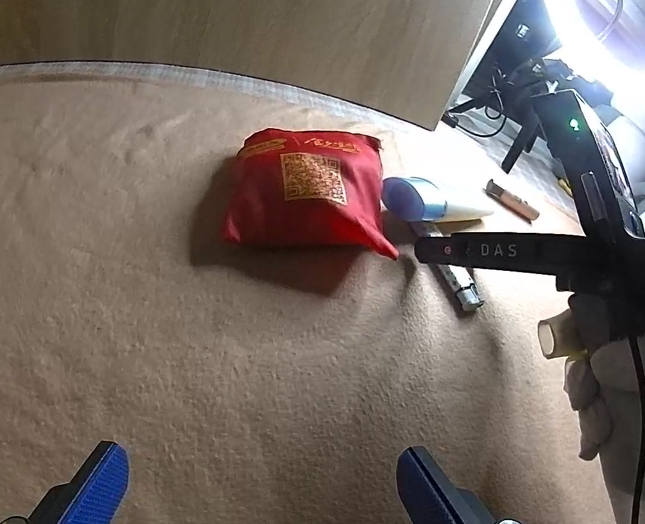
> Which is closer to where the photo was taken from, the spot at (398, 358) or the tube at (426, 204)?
the spot at (398, 358)
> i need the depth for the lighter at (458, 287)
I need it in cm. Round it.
27 centimeters
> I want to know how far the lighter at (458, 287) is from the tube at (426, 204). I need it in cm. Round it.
6 centimeters
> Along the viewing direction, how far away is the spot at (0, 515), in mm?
93 millimeters
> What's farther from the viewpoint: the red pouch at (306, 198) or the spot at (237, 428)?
the red pouch at (306, 198)
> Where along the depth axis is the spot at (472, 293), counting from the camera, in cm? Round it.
27 centimeters
